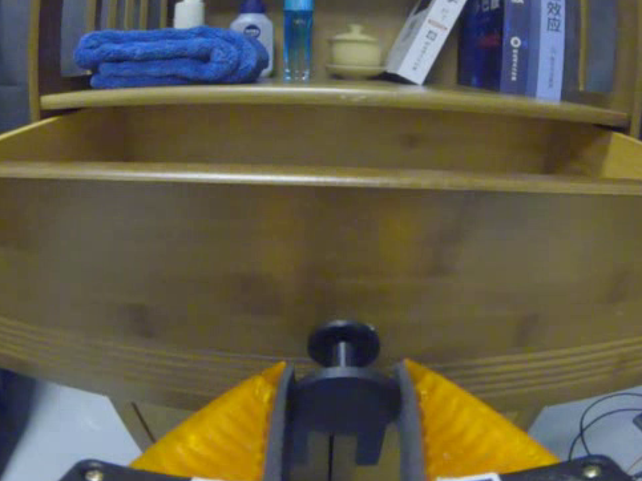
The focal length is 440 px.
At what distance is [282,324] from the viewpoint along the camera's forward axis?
160 mm

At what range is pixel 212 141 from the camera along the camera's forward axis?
40.5 cm

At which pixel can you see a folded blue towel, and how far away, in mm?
[172, 55], 322 mm

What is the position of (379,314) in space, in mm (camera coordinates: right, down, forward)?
(21, 31, 156)

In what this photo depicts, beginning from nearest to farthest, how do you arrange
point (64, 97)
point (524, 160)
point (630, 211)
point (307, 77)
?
point (630, 211)
point (64, 97)
point (524, 160)
point (307, 77)

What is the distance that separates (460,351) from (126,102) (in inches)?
11.88

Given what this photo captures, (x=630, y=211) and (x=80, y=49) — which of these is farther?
(x=80, y=49)

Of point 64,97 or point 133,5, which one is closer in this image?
point 64,97

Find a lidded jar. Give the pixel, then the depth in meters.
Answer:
[356,52], 0.504 meters

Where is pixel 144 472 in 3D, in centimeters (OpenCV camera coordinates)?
(-3.8, 5.8, 7.5)

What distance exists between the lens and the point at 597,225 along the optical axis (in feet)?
0.46

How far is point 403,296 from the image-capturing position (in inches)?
6.01

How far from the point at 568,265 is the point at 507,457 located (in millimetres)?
94

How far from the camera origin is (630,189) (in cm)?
13.4

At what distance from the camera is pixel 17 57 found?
0.55 metres

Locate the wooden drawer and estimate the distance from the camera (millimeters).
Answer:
(150, 255), 149 millimeters

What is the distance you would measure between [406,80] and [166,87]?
0.27 metres

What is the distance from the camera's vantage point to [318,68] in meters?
0.60

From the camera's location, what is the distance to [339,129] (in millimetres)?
398

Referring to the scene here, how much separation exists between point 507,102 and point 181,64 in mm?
272
